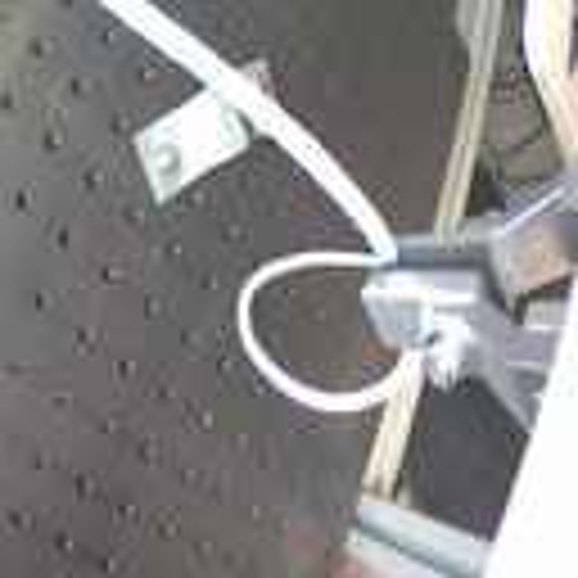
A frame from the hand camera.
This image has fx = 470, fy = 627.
[request] does the spot at x=562, y=128 sit closer to the lens than the table edge rail seen at x=440, y=205 does
[reply] No
[request] Give me the range from the camera to the spot at x=20, y=498. Report lengths in cm. Tell me briefly.
[reply] About 19.3 centimetres from the camera.
[request] Is the spot at x=115, y=88 more in the foreground than the spot at x=241, y=404?
[reply] Yes
[request] Where along the depth axis is the spot at x=372, y=178, counting from the camera? Report lengths in cm. Tell me briefly.
[reply] Maybe 33.4 centimetres.
[request] Report the point-to-point distance between the spot at x=115, y=88 and the table edge rail seen at x=440, y=205. Report lengths in cm. Tell me briefly.
[reply] It comes to 28.2 centimetres.
[request] What's the camera's distance to the spot at x=228, y=462? Report lengths in cm. Tell me briefly.
[reply] Roughly 26.4 centimetres from the viewpoint.
[request] What's the distance to the spot at x=372, y=440 from the camera position? Report lengths in cm. Tell me briefly.
[reply] 33.8 centimetres, roughly.
